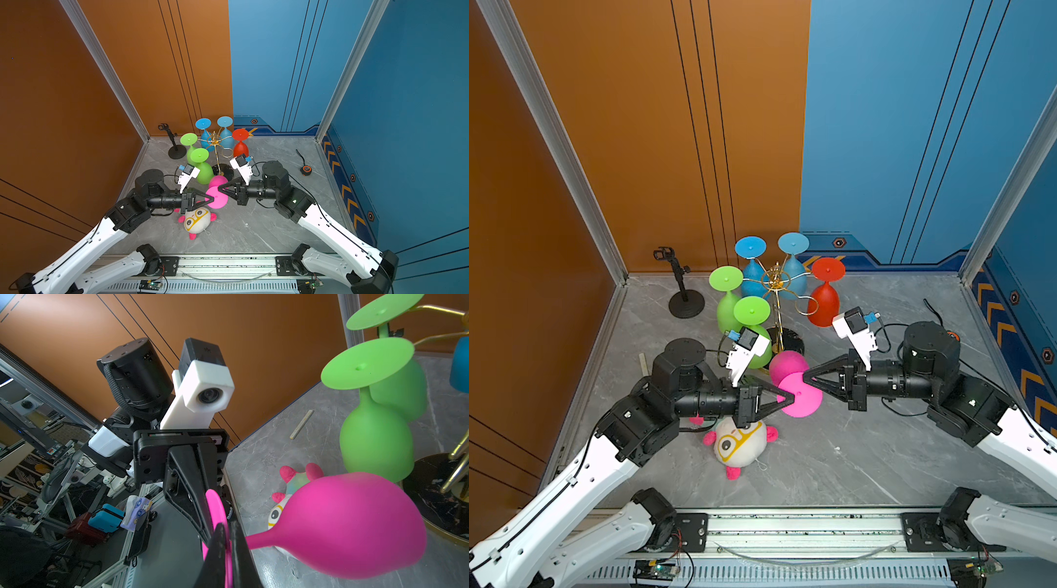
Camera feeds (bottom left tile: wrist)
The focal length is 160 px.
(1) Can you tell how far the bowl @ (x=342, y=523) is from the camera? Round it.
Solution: approximately 0.12m
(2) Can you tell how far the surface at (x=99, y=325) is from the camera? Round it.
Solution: approximately 0.50m
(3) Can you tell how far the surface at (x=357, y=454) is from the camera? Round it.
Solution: approximately 0.22m
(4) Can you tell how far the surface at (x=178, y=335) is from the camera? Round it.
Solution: approximately 0.55m
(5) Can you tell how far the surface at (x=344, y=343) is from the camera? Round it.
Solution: approximately 0.70m
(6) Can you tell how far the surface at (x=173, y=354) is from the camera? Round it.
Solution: approximately 0.58m
